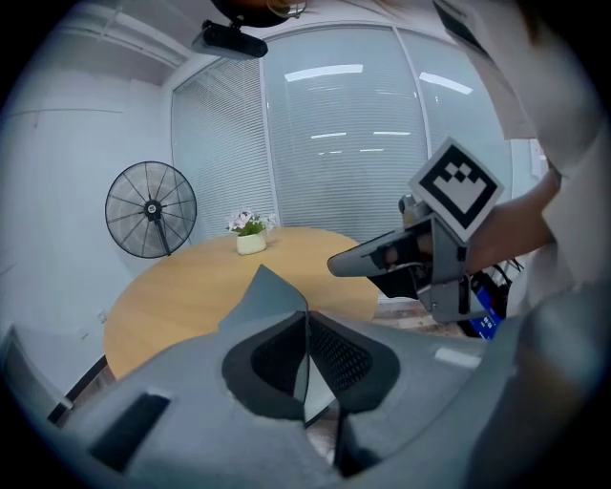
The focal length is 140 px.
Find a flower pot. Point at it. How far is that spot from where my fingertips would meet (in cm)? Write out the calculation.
Where the fingertips would meet: pixel (315, 308), depth ≈ 11.0 cm
Flower pot: pixel (253, 244), depth ≈ 56.7 cm
Forward = object depth - fingertip depth = 56.7 - 11.0 = 45.7 cm
Right of the fingertips ≈ -21.9 cm
Down from the fingertips ≈ -4.4 cm
Distance = sqrt(forward^2 + right^2 + down^2) = sqrt(45.7^2 + (-21.9)^2 + (-4.4)^2) = 50.9 cm
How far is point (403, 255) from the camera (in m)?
0.123
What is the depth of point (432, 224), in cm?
9.4
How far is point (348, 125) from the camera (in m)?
0.779
